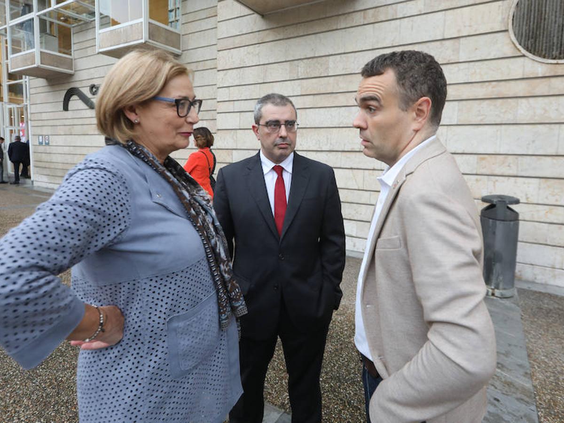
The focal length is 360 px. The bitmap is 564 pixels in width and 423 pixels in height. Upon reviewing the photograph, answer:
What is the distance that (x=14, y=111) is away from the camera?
17.2 meters

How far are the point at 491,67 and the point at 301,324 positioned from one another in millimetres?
4884

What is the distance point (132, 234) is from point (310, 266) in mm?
1359

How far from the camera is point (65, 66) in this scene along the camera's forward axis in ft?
42.3

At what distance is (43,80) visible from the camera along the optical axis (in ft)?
46.2

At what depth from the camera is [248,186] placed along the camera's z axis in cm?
227

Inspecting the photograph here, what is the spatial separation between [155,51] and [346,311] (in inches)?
137

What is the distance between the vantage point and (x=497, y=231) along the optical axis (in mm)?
4518

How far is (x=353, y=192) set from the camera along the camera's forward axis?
643 centimetres

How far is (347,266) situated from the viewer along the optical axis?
5.82m

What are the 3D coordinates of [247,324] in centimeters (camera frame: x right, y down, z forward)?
(-21, 68, 216)

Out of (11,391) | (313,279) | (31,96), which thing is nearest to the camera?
(313,279)

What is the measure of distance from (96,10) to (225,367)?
1259cm

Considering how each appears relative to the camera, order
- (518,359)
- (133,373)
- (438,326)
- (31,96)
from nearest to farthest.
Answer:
(438,326) → (133,373) → (518,359) → (31,96)

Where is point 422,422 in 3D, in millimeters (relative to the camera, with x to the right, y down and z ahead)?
(437, 654, 1118)

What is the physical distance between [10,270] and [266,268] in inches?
57.0

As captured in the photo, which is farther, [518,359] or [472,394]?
[518,359]

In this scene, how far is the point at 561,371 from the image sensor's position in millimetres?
3023

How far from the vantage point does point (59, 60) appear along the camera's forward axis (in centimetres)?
1281

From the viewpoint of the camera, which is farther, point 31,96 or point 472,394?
point 31,96

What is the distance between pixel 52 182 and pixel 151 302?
626 inches

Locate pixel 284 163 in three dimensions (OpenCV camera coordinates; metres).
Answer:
(0.01, -0.32, 2.37)

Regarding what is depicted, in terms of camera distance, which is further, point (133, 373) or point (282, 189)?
point (282, 189)
